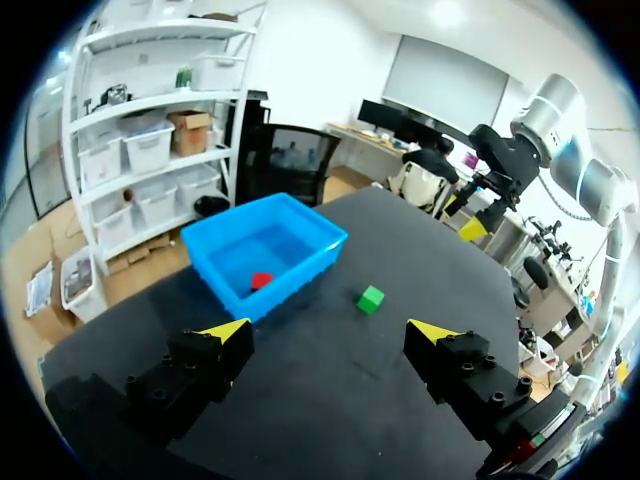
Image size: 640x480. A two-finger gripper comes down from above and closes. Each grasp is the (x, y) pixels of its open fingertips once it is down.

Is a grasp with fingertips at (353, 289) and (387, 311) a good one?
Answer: Yes

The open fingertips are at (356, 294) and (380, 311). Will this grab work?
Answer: Yes

